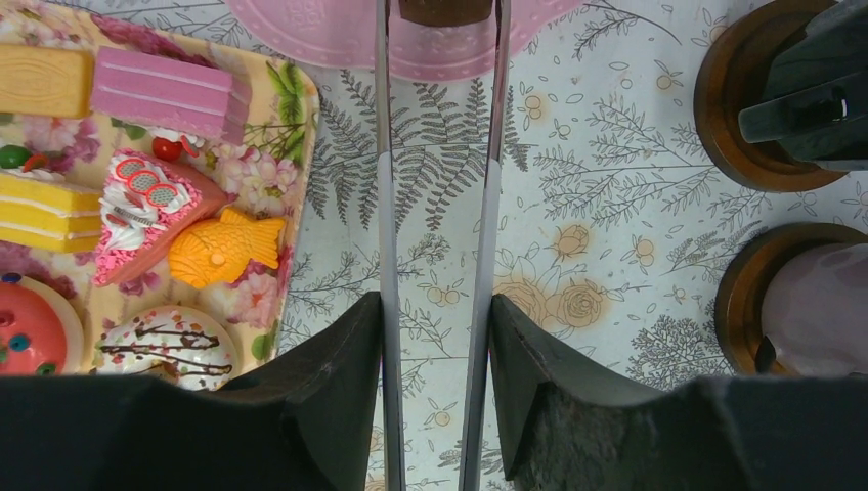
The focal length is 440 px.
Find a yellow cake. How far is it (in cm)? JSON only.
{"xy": [49, 209], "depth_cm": 21.6}
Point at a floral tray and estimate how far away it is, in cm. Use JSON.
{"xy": [257, 171], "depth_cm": 24.8}
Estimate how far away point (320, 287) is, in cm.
25.9
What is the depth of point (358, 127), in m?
0.251
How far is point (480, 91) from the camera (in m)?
0.252
